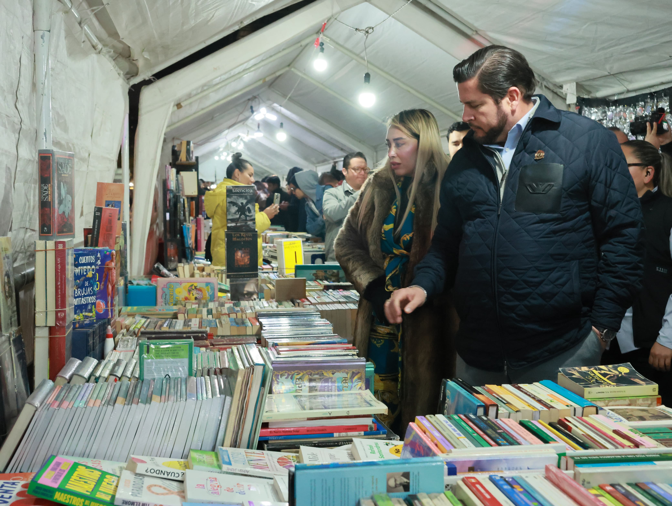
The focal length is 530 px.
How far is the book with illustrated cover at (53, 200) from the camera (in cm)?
172.9
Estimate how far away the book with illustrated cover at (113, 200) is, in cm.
267.0
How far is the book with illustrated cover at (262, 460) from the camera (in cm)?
130.3
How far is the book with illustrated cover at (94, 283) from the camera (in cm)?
200.6
